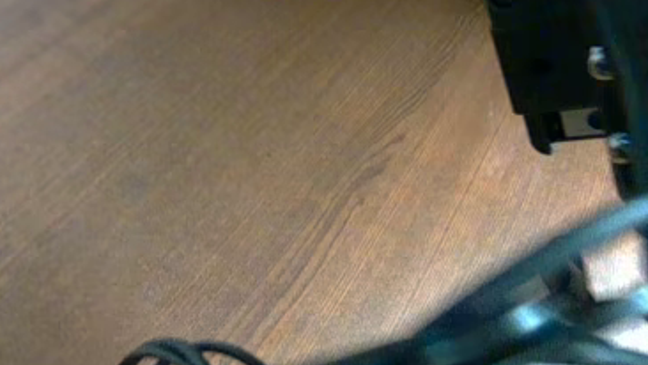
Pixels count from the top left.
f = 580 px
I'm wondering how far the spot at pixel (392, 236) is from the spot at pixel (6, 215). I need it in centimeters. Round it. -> About 29 centimeters.
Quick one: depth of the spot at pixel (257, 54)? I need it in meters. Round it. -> About 0.58 meters.
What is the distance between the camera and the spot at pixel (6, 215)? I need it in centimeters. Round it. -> About 40 centimeters.
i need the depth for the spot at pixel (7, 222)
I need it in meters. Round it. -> About 0.40 meters.
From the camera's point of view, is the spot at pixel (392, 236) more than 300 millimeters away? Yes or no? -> Yes.
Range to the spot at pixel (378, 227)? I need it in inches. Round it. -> About 19 inches.
